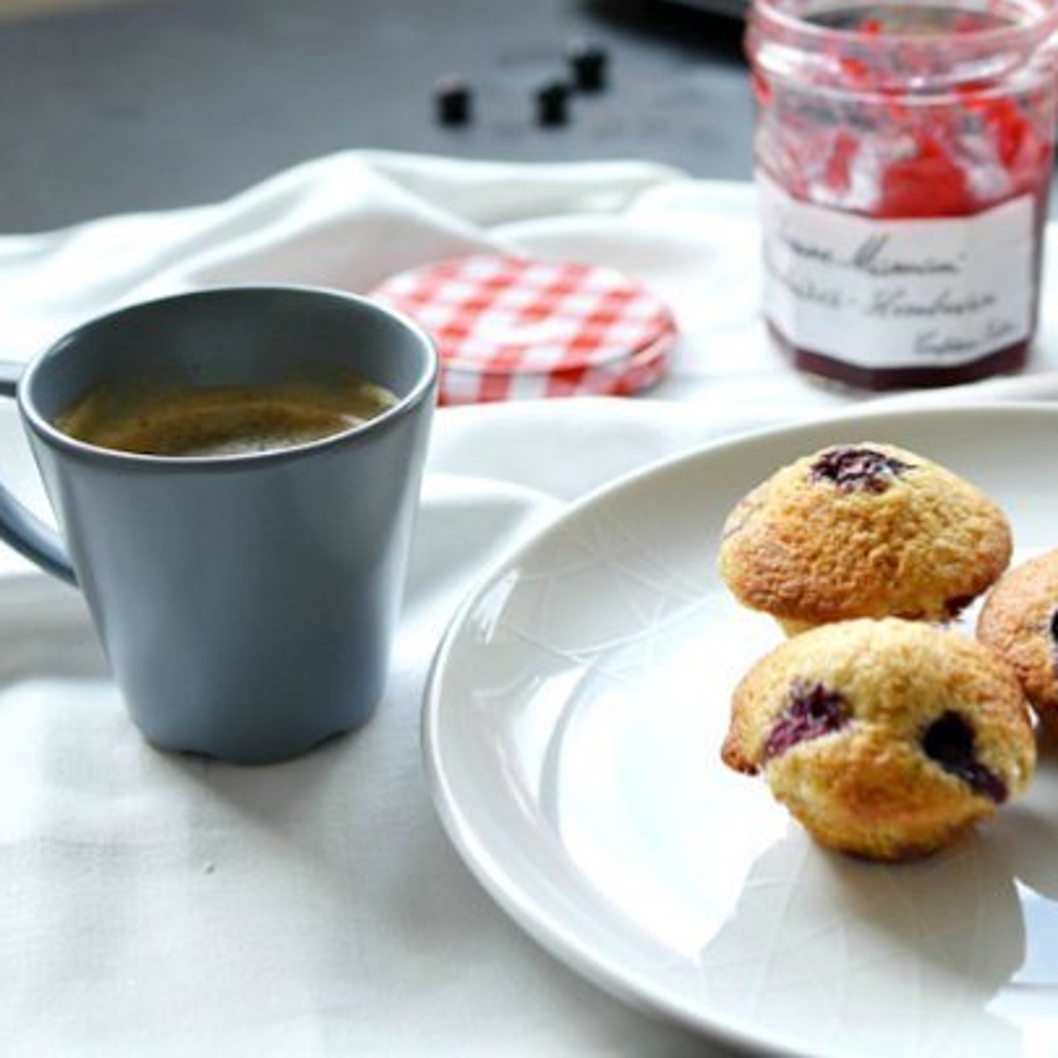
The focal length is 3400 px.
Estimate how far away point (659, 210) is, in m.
0.952
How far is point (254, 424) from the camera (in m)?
0.715
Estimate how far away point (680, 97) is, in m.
1.049
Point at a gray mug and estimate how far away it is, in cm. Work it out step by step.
Position in the image: (220, 531)
Endpoints: (116, 312), (335, 730)
Span in pixels = sqrt((335 - 116)^2 + (730 - 312)^2) = 472 px
Physical span: about 9.5 cm
Distance from the camera = focal length * physical span / span in pixels = 3400 * 9.5 / 472 = 68.4 cm
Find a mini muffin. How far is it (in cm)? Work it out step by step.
Position in the image: (884, 735)
Endpoints: (732, 719), (1035, 751)
Span in pixels = sqrt((1035 - 732)^2 + (751 - 719)^2) = 305 px
Physical span: about 5.7 cm
Distance from the camera = focal length * physical span / span in pixels = 3400 * 5.7 / 305 = 63.5 cm
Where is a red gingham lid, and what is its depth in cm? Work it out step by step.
Position in the image: (534, 327)
Endpoints: (374, 296), (672, 343)
Span in pixels = sqrt((672 - 374)^2 + (343 - 296)^2) = 302 px
Physical span: about 7.7 cm
Distance from the camera = focal length * physical span / span in pixels = 3400 * 7.7 / 302 = 86.7 cm
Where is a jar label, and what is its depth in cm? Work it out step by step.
Position in the image: (897, 280)
Endpoints: (766, 270), (1033, 291)
Span in pixels = sqrt((1033 - 766)^2 + (291 - 270)^2) = 268 px
Physical span: about 6.6 cm
Distance from the camera = focal length * physical span / span in pixels = 3400 * 6.6 / 268 = 83.7 cm
